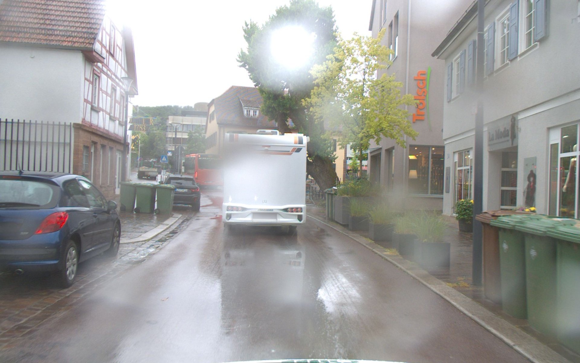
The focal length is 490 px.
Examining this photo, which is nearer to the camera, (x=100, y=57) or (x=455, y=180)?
(x=455, y=180)

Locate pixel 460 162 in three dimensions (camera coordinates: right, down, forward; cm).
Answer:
(585, -53, 1718)

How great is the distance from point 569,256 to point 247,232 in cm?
899

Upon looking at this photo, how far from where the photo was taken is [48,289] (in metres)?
6.30

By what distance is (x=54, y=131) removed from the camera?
712 inches

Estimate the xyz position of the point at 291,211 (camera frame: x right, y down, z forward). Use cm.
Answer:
(-8, 81, 1275)

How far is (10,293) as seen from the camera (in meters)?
5.99

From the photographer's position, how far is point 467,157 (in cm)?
1779

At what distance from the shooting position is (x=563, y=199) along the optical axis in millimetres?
9764

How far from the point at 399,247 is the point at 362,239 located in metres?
2.24

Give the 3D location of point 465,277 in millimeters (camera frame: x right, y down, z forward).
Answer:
(2588, 1432, 7395)

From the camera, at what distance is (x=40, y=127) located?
1829 cm

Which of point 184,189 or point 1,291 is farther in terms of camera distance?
point 184,189

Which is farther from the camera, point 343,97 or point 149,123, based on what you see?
point 149,123

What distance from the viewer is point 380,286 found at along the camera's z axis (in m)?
6.87

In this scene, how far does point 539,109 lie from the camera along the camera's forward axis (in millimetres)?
10743

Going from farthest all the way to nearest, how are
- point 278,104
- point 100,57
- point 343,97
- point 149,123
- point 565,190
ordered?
point 149,123, point 278,104, point 100,57, point 343,97, point 565,190

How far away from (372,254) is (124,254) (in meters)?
4.84

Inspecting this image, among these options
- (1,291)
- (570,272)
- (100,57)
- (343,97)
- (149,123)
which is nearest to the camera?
(570,272)

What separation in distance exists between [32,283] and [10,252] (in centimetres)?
55

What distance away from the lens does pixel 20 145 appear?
18.1m

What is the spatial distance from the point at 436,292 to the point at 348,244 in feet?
15.6

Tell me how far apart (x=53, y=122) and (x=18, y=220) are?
553 inches
